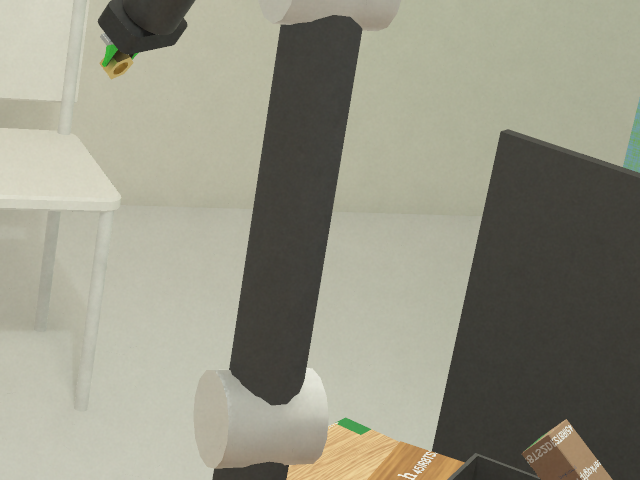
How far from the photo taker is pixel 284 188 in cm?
136.9

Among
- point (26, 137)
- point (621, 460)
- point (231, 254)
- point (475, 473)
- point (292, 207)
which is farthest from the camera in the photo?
point (231, 254)

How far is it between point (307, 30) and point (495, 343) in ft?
2.659

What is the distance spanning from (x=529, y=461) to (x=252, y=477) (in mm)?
254

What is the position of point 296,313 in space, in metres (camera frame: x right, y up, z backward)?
(-0.020, -0.063, -1.406)

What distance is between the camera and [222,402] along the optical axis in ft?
4.664

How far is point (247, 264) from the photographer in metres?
1.412

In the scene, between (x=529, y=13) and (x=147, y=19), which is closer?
(x=147, y=19)

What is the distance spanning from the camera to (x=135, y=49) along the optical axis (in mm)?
1801

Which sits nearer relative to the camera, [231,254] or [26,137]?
[26,137]

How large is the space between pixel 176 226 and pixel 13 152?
3.716 feet

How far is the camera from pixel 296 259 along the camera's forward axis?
4.551 ft

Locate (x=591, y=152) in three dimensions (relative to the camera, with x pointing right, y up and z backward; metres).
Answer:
(0.828, 0.267, -5.012)

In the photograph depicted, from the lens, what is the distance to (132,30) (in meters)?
1.785

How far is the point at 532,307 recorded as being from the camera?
2.007 metres

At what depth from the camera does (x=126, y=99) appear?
4.393 metres

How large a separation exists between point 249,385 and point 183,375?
2148mm
